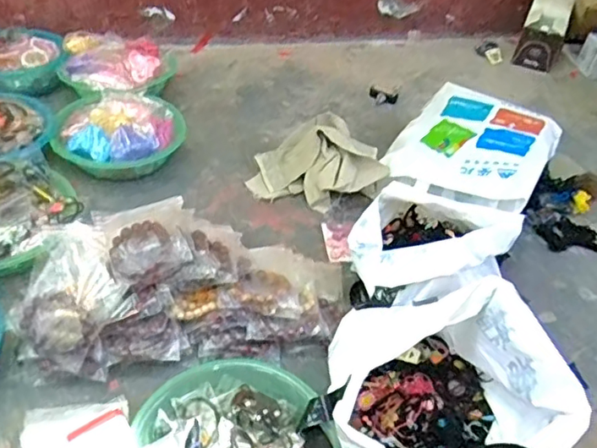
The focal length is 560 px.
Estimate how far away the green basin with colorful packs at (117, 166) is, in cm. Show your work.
Endpoints: (52, 135), (185, 140)
True size: about 24.7 cm
Apparent size = sqrt((185 - 52)^2 + (140 - 135)^2) = 133 px
Depth = focal length * true size / apparent size = 560 * 24.7 / 133 = 104.0 cm
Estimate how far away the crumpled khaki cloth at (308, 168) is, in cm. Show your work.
Endpoints: (253, 196), (350, 132)
True size: about 22.1 cm
Apparent size = sqrt((350 - 253)^2 + (196 - 132)^2) = 116 px
Depth = focal length * true size / apparent size = 560 * 22.1 / 116 = 106.7 cm
